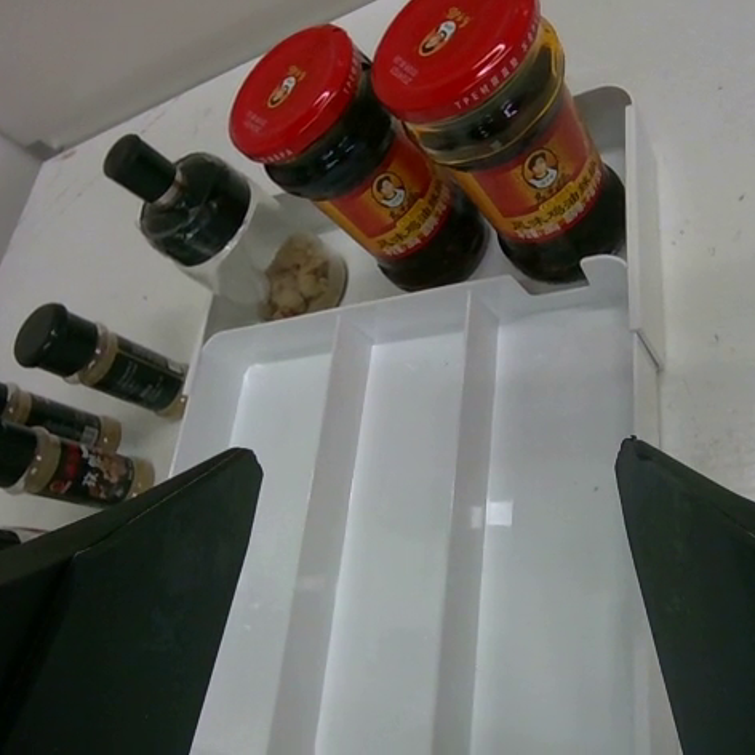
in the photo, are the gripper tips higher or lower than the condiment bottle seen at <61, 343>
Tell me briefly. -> The gripper tips are lower in the photo.
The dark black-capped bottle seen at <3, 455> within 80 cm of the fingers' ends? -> yes
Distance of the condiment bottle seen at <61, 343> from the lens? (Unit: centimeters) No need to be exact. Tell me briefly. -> 36 cm, roughly.
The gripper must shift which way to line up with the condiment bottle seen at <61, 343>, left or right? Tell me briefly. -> Left, as far as I can tell.
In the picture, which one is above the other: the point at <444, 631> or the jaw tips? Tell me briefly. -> The jaw tips appear above the point at <444, 631> in the picture.
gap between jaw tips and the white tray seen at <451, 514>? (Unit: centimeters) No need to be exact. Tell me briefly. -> The white tray seen at <451, 514> is 12 cm away.
